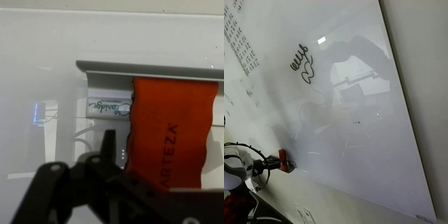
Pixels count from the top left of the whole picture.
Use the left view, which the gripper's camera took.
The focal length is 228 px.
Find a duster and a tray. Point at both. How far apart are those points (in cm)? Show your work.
Duster: at (171, 105), depth ≈ 15.4 cm
Tray: at (149, 69), depth ≈ 14.7 cm
Offset in the image plane ≈ 2.8 cm
Depth offset = 15.4 − 14.7 = 0.7 cm
Distance = √(offset in the image plane² + depth offset²) = √(2.8² + 0.7²) = 2.9 cm
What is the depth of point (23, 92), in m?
0.213
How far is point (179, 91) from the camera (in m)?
0.153
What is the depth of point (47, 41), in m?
0.215
